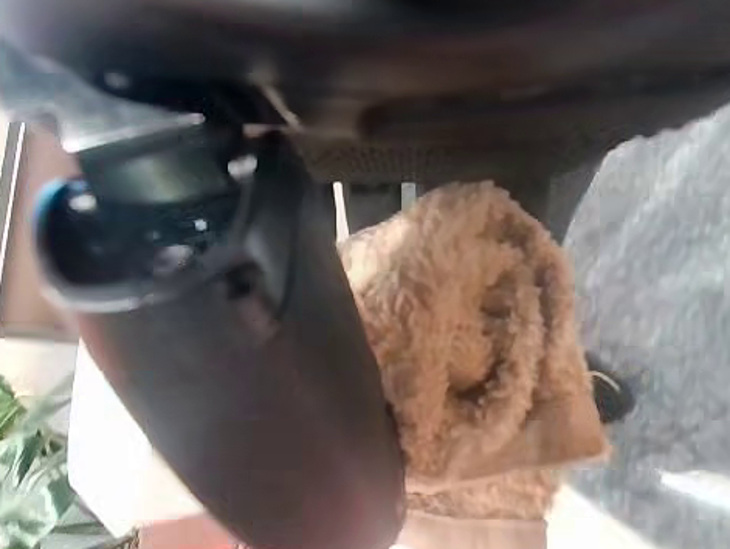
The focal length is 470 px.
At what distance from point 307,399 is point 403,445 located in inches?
0.81

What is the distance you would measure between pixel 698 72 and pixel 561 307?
0.124 feet

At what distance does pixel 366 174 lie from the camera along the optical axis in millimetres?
78

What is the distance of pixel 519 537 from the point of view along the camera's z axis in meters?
0.094

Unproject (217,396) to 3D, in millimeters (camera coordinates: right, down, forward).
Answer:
(-20, 17, 64)

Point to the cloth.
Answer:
[473, 328]

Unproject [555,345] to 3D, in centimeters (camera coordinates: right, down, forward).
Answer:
(3.3, 1.2, 7.7)

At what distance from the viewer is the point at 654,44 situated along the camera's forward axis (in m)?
0.052

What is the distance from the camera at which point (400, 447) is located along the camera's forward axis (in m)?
0.077

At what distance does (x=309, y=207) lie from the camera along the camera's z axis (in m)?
0.067

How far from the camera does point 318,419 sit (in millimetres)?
69

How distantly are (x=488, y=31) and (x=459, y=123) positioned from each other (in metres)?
0.015

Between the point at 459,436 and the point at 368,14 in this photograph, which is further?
the point at 459,436

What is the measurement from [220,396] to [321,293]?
0.019 meters

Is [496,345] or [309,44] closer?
[309,44]

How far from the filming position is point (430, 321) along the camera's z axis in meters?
0.075

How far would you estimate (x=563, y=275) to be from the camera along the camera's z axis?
0.078 m
